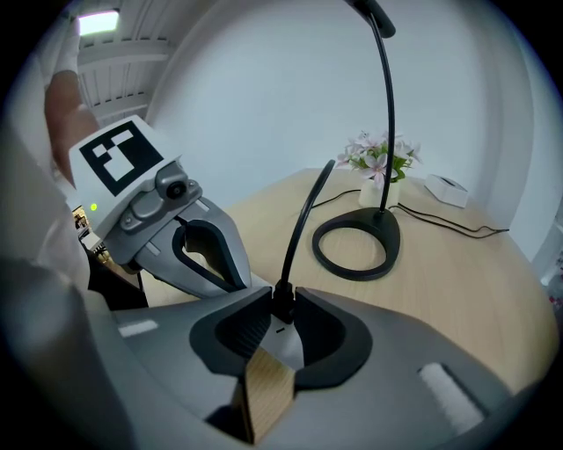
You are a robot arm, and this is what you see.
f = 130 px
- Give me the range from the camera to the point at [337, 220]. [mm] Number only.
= 257
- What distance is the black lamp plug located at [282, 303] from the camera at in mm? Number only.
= 102
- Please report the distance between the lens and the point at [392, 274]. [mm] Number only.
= 152
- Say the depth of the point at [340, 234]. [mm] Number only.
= 239
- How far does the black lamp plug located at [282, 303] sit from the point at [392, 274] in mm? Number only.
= 167
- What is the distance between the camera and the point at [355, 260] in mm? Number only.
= 186
